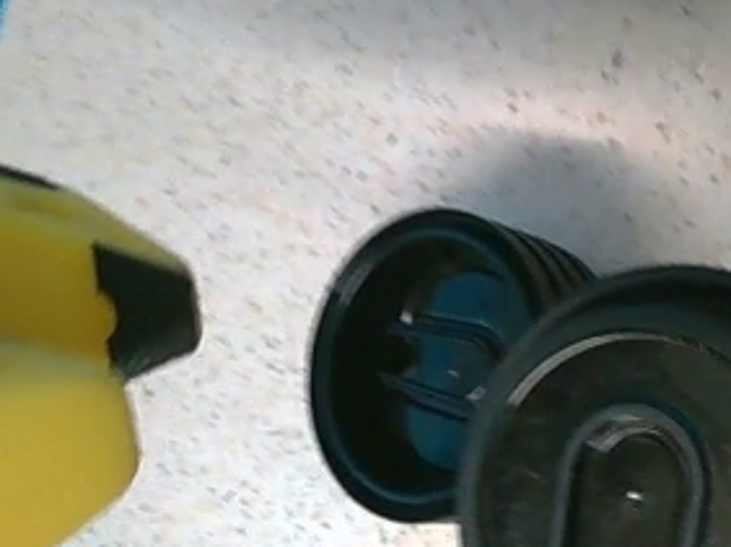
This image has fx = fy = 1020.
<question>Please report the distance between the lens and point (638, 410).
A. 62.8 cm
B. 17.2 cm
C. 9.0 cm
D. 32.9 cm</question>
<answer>B</answer>
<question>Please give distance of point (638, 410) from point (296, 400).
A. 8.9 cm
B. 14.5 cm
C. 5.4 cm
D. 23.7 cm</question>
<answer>D</answer>
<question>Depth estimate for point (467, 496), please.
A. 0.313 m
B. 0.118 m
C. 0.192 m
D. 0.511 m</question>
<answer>C</answer>
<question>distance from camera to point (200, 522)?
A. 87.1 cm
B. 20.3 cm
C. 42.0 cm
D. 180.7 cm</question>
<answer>C</answer>
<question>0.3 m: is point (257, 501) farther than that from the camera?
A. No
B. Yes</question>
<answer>B</answer>
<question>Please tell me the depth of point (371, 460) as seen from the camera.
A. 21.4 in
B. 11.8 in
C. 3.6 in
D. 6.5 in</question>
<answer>B</answer>
